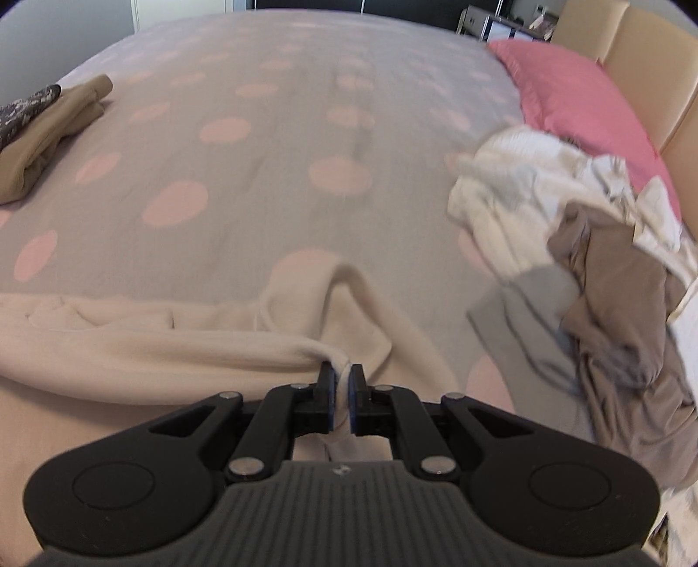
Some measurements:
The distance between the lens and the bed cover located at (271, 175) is 0.340 meters.
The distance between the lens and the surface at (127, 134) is 0.373 meters.
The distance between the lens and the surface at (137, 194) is 0.304 meters.
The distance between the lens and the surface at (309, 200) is 0.323 meters.
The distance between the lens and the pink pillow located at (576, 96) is 0.508 meters.
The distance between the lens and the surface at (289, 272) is 0.271 meters.
